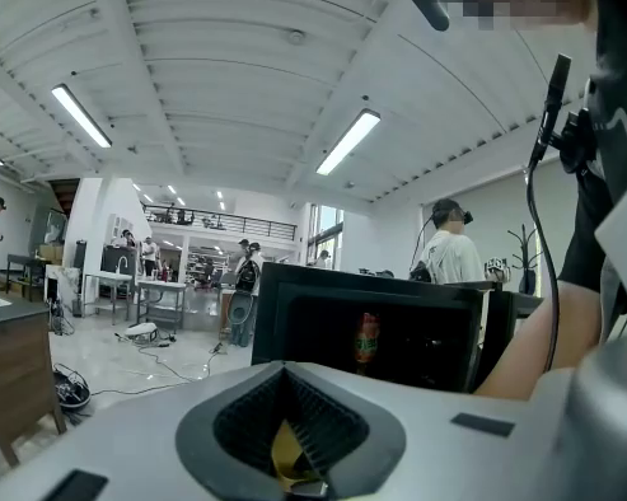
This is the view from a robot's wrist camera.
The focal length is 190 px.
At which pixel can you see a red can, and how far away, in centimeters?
(x=366, y=340), 38cm
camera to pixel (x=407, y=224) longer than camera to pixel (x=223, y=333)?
yes
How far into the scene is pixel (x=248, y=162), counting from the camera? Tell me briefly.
287cm from the camera.
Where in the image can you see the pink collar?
I don't see the pink collar anywhere in the frame.
